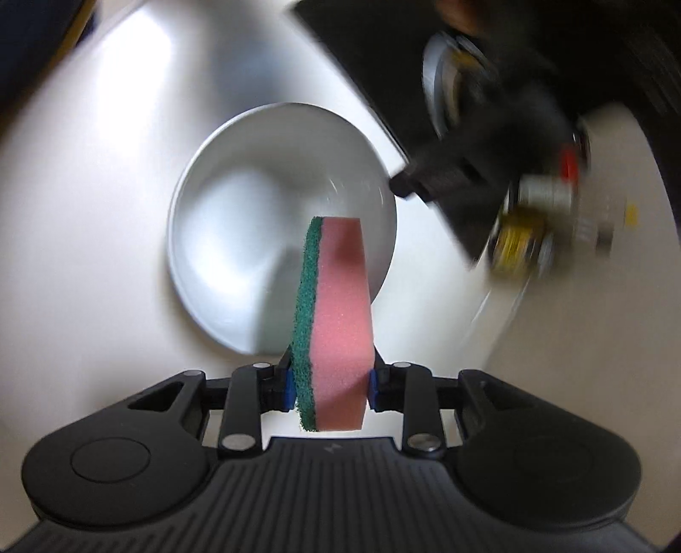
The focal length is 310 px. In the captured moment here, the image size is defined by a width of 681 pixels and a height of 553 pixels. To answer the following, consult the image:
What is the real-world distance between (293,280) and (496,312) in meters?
0.411

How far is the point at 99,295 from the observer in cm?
17.1

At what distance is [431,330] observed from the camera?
1.329 ft

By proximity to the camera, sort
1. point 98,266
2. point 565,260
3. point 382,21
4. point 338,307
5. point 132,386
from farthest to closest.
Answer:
point 565,260
point 382,21
point 132,386
point 98,266
point 338,307

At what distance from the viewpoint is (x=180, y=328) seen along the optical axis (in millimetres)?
212

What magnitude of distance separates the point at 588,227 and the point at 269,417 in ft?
1.796

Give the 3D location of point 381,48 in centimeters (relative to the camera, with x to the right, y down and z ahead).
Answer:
(4.7, -20.9, 23.8)

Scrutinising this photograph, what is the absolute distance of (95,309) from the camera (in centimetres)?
17.1

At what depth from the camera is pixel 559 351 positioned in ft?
1.304

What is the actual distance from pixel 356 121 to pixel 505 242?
330 mm

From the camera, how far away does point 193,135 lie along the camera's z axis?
0.182 meters

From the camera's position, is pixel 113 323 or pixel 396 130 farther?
pixel 396 130

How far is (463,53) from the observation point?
0.981 ft

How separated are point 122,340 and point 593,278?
63.9 centimetres

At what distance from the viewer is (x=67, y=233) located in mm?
149

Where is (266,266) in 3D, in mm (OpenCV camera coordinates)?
(-47, -5, 233)

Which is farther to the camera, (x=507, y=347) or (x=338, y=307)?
(x=507, y=347)

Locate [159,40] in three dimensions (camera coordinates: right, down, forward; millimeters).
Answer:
(-113, -154, 144)

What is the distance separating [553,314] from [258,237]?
0.483m

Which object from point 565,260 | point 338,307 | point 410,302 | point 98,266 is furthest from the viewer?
point 565,260

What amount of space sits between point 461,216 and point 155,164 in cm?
34.0

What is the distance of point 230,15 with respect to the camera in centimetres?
16.3

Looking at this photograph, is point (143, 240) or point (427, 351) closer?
point (143, 240)
